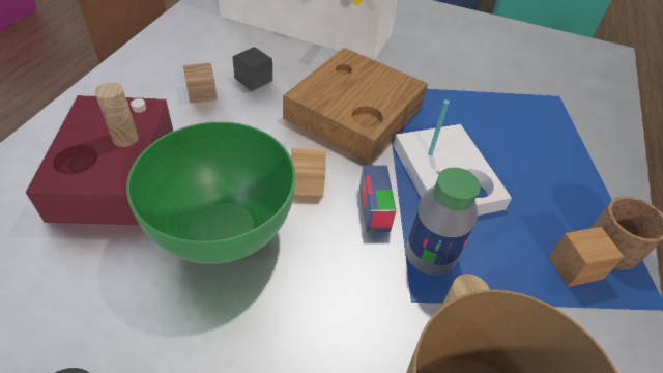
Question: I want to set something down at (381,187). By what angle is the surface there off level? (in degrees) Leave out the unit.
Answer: 0

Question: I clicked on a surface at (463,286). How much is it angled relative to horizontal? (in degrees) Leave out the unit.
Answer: 0

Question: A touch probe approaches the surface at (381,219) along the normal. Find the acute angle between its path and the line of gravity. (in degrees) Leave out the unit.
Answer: 90

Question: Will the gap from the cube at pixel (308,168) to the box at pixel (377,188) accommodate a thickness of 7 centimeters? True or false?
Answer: false

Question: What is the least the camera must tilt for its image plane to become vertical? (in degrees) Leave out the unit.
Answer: 48

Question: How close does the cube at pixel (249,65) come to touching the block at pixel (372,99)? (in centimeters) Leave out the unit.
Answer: 5

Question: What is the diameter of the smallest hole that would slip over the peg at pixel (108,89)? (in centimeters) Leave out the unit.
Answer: 2

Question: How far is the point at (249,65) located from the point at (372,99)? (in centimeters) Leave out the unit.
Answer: 14

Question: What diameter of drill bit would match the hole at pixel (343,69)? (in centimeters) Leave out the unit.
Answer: 2

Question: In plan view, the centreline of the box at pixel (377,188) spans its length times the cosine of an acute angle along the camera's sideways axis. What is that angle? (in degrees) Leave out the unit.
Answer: 86

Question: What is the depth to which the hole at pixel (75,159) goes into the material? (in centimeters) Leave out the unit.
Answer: 1

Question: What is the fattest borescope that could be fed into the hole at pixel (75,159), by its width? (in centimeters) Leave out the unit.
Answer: 3

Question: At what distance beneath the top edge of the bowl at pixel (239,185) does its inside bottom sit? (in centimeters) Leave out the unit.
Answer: 6

